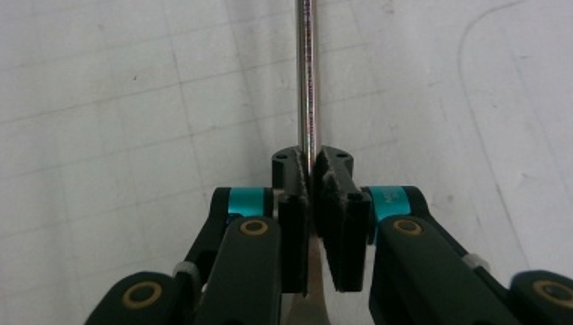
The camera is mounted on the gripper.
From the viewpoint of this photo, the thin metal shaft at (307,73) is 0.119 meters away.
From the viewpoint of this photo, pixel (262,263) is 0.057 meters away.
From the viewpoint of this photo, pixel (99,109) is 0.112 meters away.
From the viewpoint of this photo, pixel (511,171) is 0.119 meters away.
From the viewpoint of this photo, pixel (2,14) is 0.115 meters away.
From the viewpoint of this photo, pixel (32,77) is 0.112 meters away.
